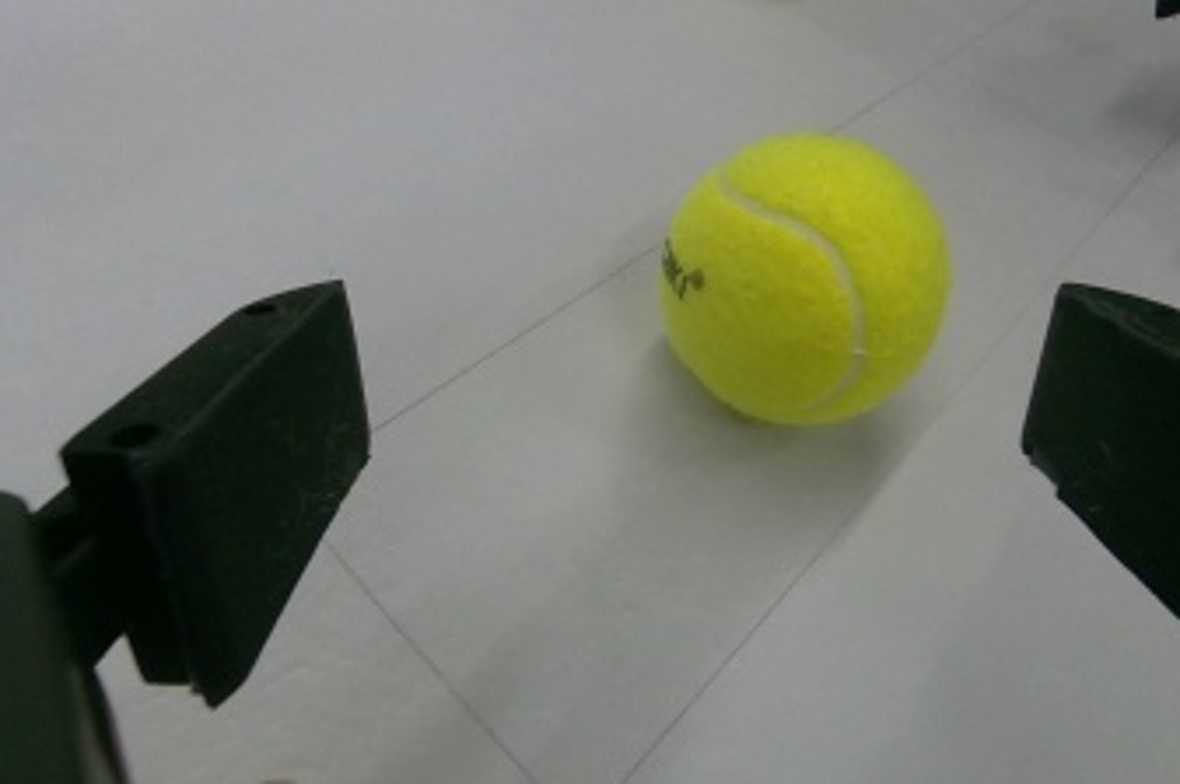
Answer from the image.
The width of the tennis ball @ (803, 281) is 0.062m.
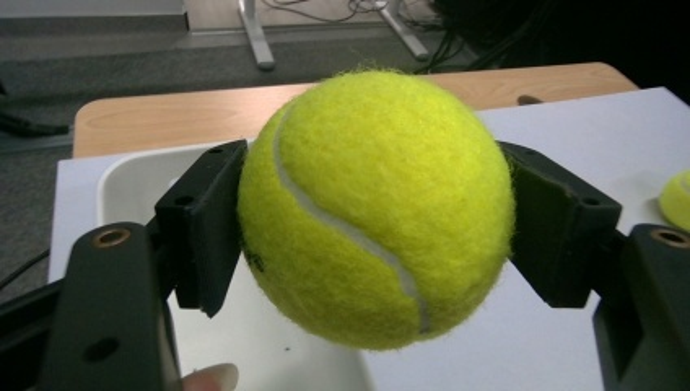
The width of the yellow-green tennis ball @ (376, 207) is 0.053m.
